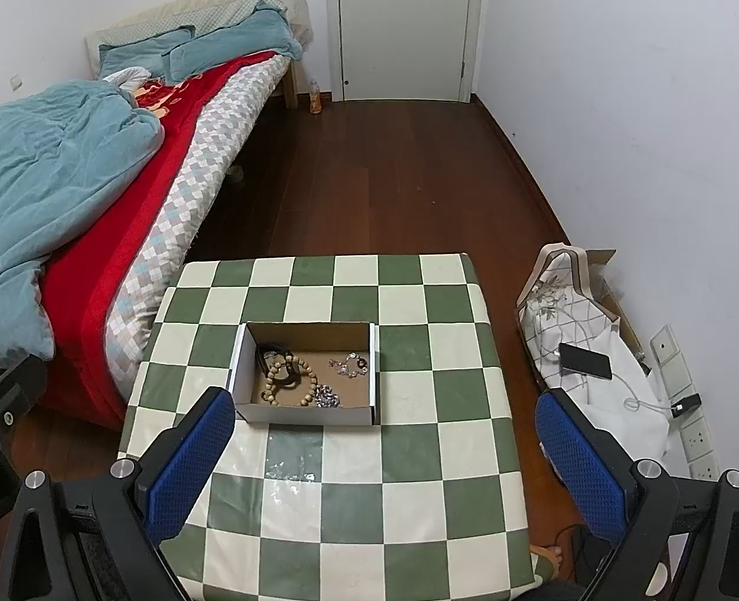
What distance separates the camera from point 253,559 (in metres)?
0.340

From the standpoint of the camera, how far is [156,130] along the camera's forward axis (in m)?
0.830

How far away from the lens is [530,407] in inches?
35.25

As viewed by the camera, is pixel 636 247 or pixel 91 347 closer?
pixel 91 347

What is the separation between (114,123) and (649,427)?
1.519 m

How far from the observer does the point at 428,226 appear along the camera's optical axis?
1344 millimetres

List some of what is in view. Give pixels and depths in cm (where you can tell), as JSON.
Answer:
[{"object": "shallow cardboard box", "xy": [306, 414], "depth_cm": 41.9}, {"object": "green-and-white checkered table", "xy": [434, 481], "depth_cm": 40.5}, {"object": "wooden bead bracelet", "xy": [293, 384]}]

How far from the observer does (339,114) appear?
6.594 ft

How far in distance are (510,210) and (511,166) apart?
0.383m

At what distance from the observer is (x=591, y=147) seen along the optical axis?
0.948m

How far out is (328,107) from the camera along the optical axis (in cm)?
207.0

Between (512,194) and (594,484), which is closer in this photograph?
(594,484)

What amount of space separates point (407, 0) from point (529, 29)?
85.0 cm

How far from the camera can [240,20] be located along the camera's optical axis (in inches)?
59.78

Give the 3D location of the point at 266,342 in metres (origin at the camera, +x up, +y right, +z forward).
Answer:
(-0.061, -0.148, 0.504)

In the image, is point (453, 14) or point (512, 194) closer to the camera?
point (512, 194)

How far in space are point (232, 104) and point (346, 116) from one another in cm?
104.6

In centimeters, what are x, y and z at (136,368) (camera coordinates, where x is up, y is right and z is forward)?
(-12.2, -41.1, 53.4)
